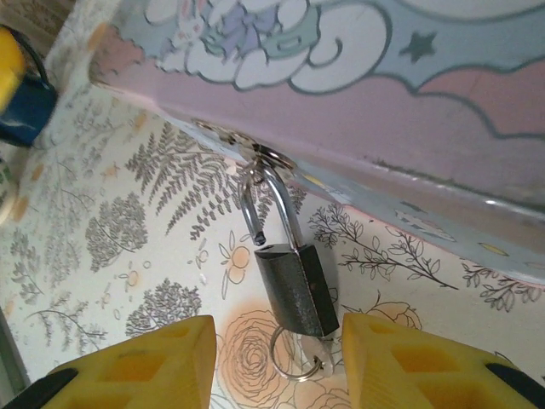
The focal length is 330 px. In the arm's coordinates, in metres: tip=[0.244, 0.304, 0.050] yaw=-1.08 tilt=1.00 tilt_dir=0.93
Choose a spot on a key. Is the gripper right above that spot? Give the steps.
Key: at (328, 351)
Going straight down, the gripper lands at: (319, 334)
Gap right in the picture ≈ -0.003 m
Gap up in the picture ≈ -0.005 m
Picture right, in the arm's axes = (cos(yaw), sin(yaw)) = (cos(-1.08), sin(-1.08)) = (0.471, -0.882)
Picture up, in the arm's axes = (-sin(yaw), cos(yaw)) = (0.882, 0.471)
Move = gap right × picture right + gap up × picture up = -0.003 × (0.471, -0.882) + (-0.005) × (0.882, 0.471) = (-0.006, 0.000) m
New position = tip + move = (0.244, 0.304) + (-0.006, 0.000) = (0.238, 0.304) m
Length of the move = √((-0.006)² + 0.000²) = 0.006 m
Lined up (within 0.02 m)? 0.006 < 0.02, so yes
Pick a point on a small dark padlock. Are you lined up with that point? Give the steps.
Small dark padlock: at (294, 285)
Going straight down, the gripper lands at: (319, 334)
Gap right in the picture ≈ -0.005 m
Gap up in the picture ≈ 0.016 m
Picture right, in the arm's axes = (cos(yaw), sin(yaw)) = (cos(-1.08), sin(-1.08)) = (0.471, -0.882)
Picture up, in the arm's axes = (-sin(yaw), cos(yaw)) = (0.882, 0.471)
Move = gap right × picture right + gap up × picture up = -0.005 × (0.471, -0.882) + 0.016 × (0.882, 0.471) = (0.012, 0.012) m
New position = tip + move = (0.244, 0.304) + (0.012, 0.012) = (0.256, 0.316) m
Length of the move = √(0.012² + 0.012²) = 0.017 m
Lined up (within 0.02 m)? 0.017 < 0.02, so yes
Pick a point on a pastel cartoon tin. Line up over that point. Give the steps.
Pastel cartoon tin: at (409, 111)
Going straight down, the gripper lands at: (319, 334)
Gap right in the picture ≈ 0.049 m
Gap up in the picture ≈ 0.030 m
Picture right, in the arm's axes = (cos(yaw), sin(yaw)) = (cos(-1.08), sin(-1.08)) = (0.471, -0.882)
Picture up, in the arm's axes = (-sin(yaw), cos(yaw)) = (0.882, 0.471)
Move = gap right × picture right + gap up × picture up = 0.049 × (0.471, -0.882) + 0.030 × (0.882, 0.471) = (0.050, -0.029) m
New position = tip + move = (0.244, 0.304) + (0.050, -0.029) = (0.294, 0.275) m
Length of the move = √(0.050² + (-0.029)²) = 0.058 m
Lined up to begin with (within 0.02 m)? 0.058 ≥ 0.02, so no
